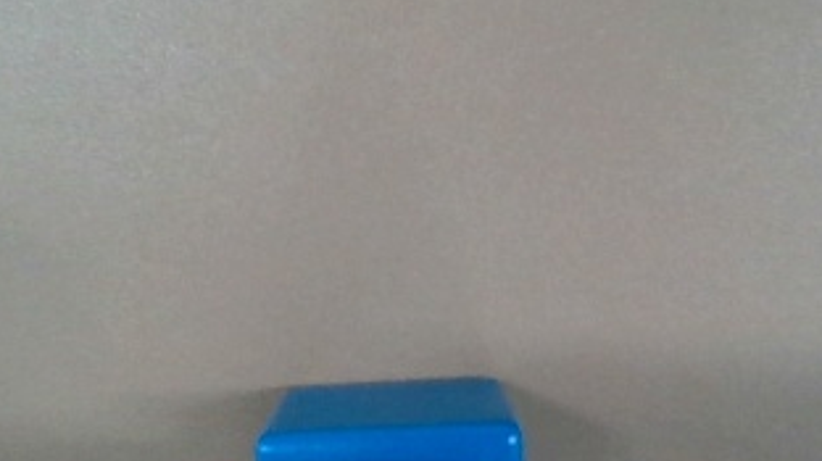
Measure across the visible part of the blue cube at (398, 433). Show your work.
Physical span ≈ 5.1 cm
Edges: (266, 422), (526, 445)
Span in pixels = sqrt((526 - 266)^2 + (445 - 422)^2) = 261 px
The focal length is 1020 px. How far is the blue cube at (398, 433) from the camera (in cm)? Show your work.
Depth = focal length * physical span / span in pixels = 1020 * 5.1 / 261 = 19.9 cm
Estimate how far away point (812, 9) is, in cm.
23.3
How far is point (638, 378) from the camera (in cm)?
23.6
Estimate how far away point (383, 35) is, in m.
0.230
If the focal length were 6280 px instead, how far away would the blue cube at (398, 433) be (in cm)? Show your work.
Depth = focal length * physical span / span in pixels = 6280 * 5.1 / 261 = 122.7 cm
